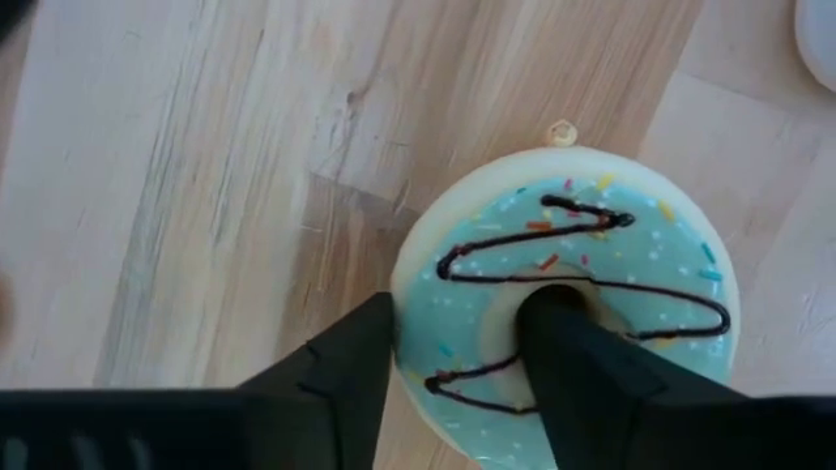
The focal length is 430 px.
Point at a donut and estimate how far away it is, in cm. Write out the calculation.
Pixel: (562, 216)
Opposite edges: (400, 376), (707, 219)
Size in pixels = sqrt((707 - 400)**2 + (376 - 219)**2) = 345 px
True size ~ 8.0 cm
Distance = focal length * true size / size in pixels = 430 * 8.0 / 345 = 10.0 cm
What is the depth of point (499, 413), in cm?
10.2
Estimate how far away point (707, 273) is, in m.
0.093
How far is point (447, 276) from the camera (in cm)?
9.6
